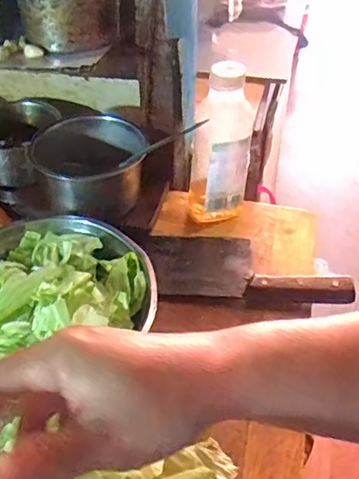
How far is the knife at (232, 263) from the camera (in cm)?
66.8
